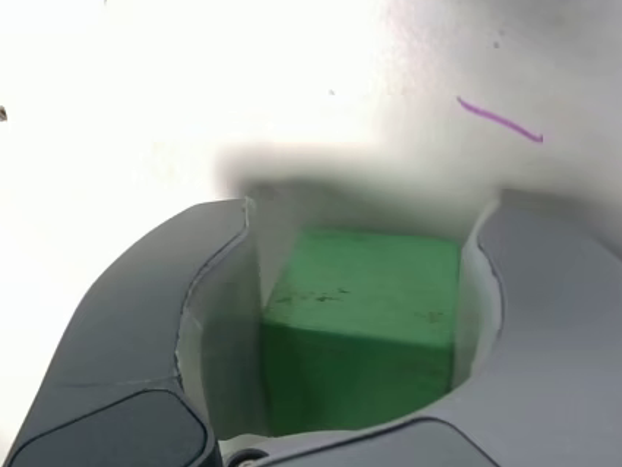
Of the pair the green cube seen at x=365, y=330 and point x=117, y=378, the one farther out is the green cube seen at x=365, y=330.
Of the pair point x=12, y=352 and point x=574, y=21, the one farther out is point x=12, y=352.
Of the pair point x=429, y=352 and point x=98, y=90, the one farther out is point x=98, y=90.
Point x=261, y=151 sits 14.7 cm from the camera.
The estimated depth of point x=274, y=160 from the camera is 14.7 cm.
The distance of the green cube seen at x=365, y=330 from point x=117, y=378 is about 5.3 cm.
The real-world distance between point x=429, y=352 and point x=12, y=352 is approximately 17.6 cm.
